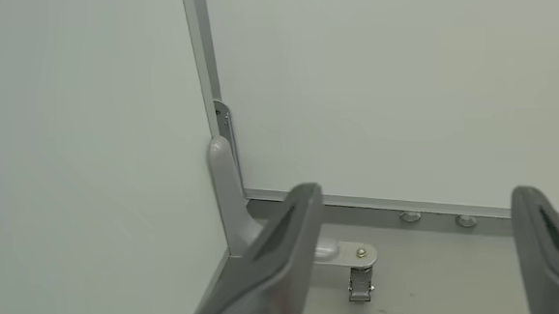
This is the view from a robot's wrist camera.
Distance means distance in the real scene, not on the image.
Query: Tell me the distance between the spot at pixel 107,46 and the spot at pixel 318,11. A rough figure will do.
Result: 11 in.
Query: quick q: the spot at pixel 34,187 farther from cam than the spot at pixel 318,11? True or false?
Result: False.
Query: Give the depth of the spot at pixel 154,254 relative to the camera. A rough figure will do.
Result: 20 in.
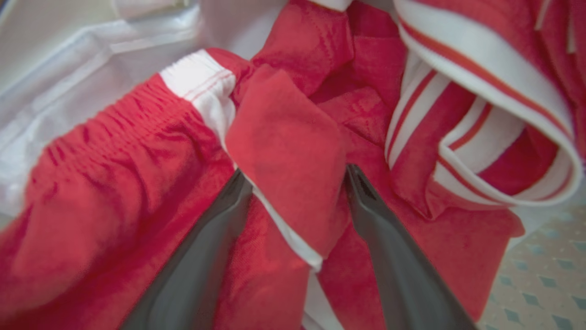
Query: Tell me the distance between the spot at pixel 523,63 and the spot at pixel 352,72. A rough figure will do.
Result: 3 in.
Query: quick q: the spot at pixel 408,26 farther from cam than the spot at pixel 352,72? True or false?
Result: False.
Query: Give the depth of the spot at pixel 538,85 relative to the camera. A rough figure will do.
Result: 3 in.
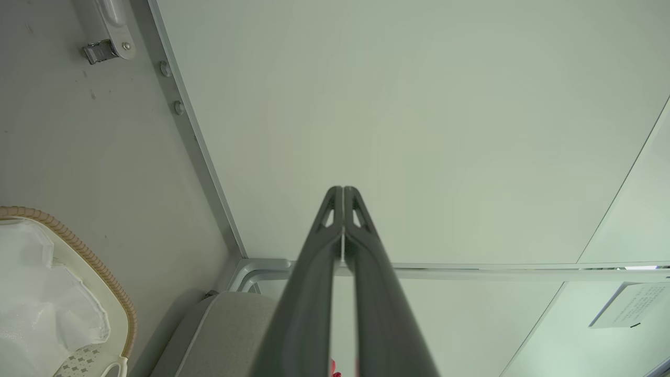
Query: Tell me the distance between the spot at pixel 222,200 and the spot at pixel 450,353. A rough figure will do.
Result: 47 in.
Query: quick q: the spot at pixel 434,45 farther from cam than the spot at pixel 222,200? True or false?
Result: False.
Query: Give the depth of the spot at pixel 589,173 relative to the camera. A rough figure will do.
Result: 24 in.
